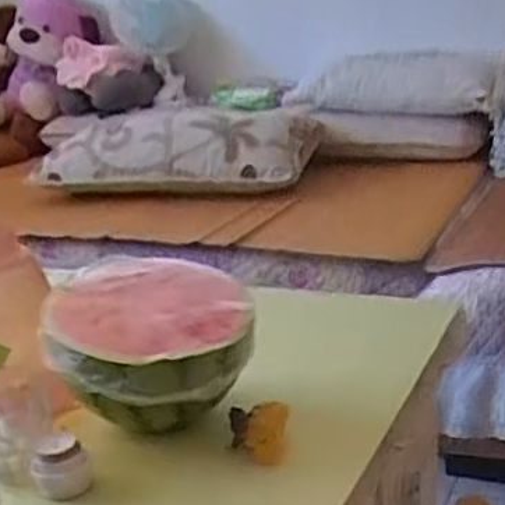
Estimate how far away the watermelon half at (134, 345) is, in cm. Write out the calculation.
Edges: (41, 344), (254, 344)
Actual size ≈ 21.6 cm
Apparent size = 254 − 41 = 213 px
Focal length ≈ 820 px
Distance = focal length × actual size ÷ apparent size = 820 × 21.6 ÷ 213 = 83.2 cm
